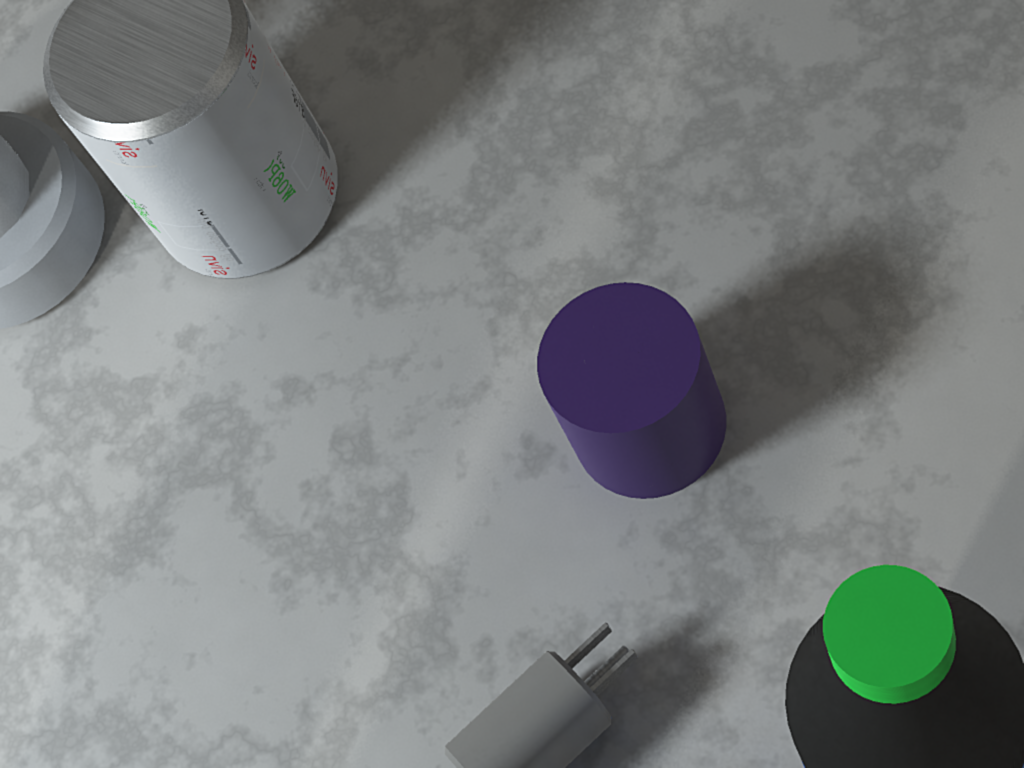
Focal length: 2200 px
<question>So how far away from us is the plug at pixel (542, 713) in this picture?</question>
<answer>68.9 centimetres</answer>
<question>So how far away from us is the can at pixel (195, 128) in this picture?</question>
<answer>73.6 centimetres</answer>
<question>So how far away from us is the bottle at pixel (905, 679) in this picture?</question>
<answer>50.6 centimetres</answer>
<question>So how far away from us is the spot at (817, 626) in this picture?</question>
<answer>57.1 centimetres</answer>
